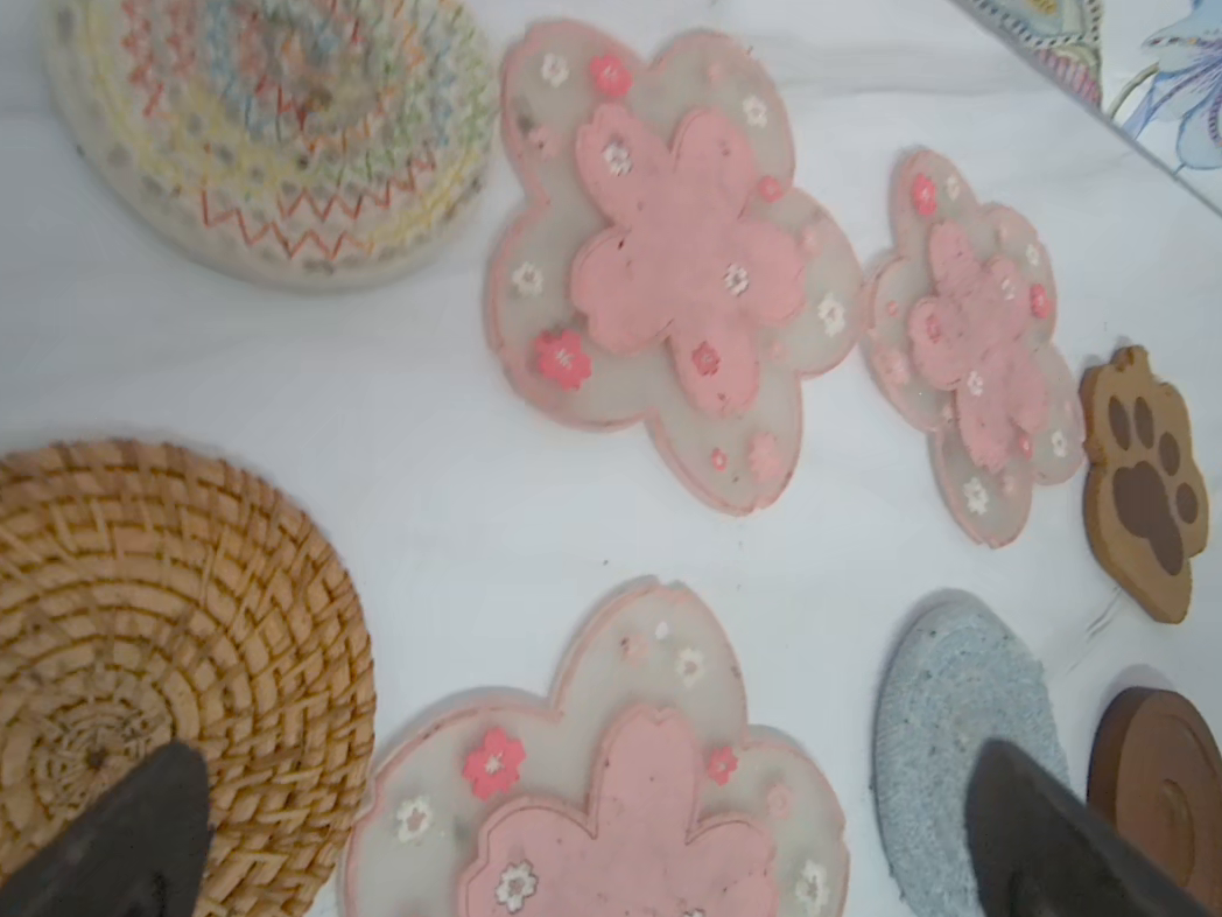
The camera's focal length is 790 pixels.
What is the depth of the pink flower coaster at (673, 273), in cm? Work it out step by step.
Actual size: about 13.7 cm
Opposite edges: (661, 451), (693, 33)
Size in pixels = sqrt((693 - 661)^2 + (451 - 33)^2) = 419 px
Distance = focal length * actual size / size in pixels = 790 * 13.7 / 419 = 25.8 cm
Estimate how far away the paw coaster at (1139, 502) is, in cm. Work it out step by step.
Actual size: about 12.6 cm
Opposite edges: (1143, 349), (1149, 613)
Size in pixels = sqrt((1149 - 1143)^2 + (613 - 349)^2) = 264 px
Distance = focal length * actual size / size in pixels = 790 * 12.6 / 264 = 37.7 cm
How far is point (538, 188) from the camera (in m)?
0.229
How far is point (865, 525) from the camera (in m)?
0.281
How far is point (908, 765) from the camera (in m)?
0.260
